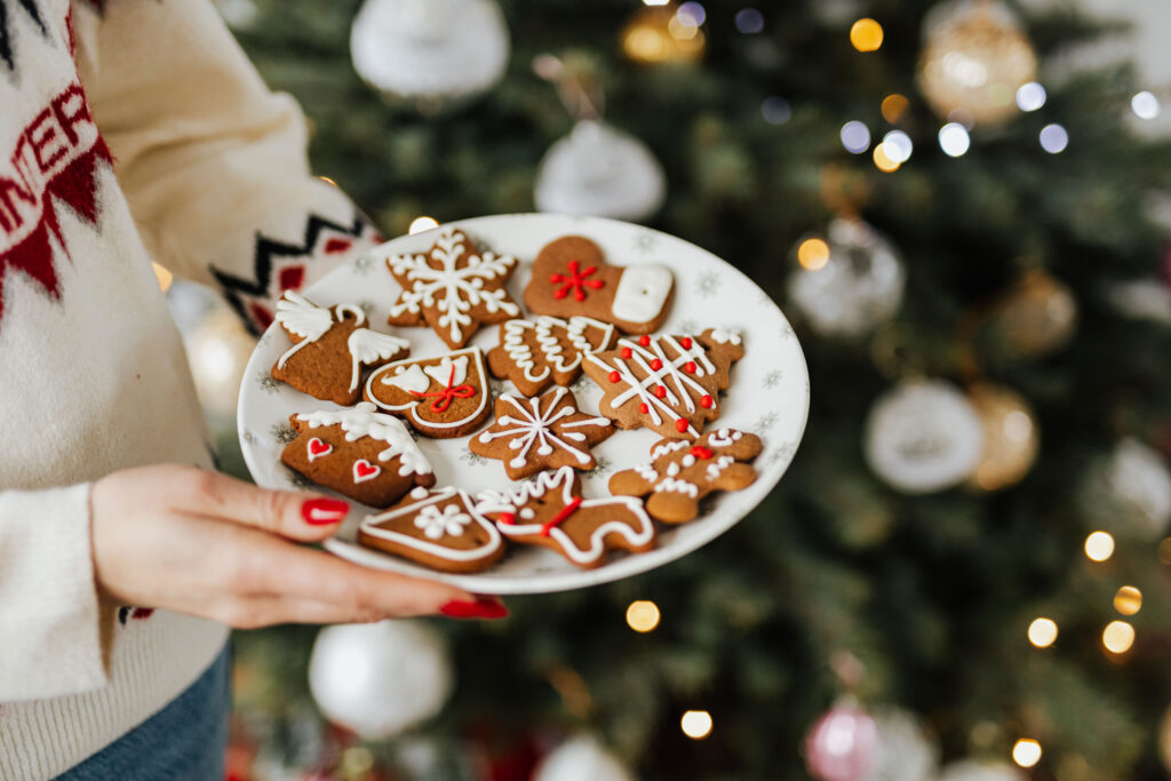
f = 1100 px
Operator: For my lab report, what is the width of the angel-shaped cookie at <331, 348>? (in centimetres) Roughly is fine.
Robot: 6 centimeters
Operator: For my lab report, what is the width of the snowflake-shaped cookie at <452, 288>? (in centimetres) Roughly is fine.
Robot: 6 centimeters
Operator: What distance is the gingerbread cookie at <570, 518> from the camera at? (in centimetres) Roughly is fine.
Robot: 43 centimeters
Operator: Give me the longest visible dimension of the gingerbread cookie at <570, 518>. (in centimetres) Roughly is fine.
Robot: 7 centimeters
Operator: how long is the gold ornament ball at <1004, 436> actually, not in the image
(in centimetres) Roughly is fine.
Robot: 8 centimeters
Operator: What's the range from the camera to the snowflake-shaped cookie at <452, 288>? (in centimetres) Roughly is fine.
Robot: 52 centimeters
